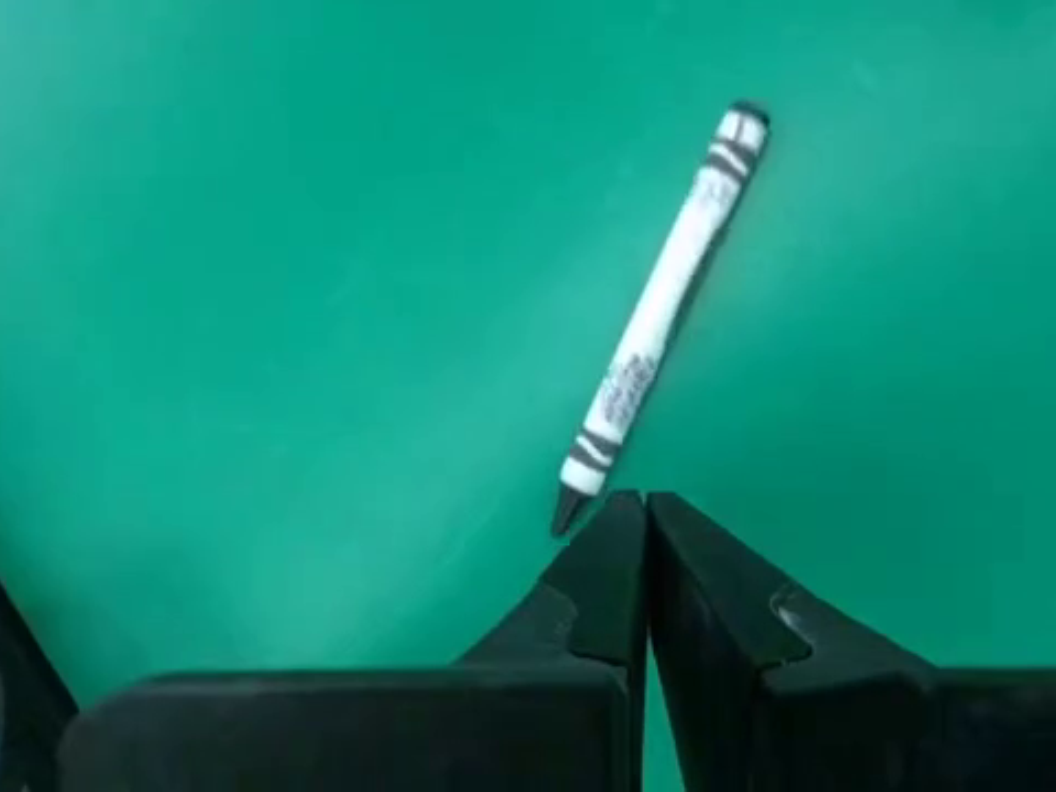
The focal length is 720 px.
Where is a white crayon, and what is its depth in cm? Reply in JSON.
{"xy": [656, 322], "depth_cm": 14.4}
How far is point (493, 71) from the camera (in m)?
0.152
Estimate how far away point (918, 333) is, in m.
0.137
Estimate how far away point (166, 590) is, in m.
0.171
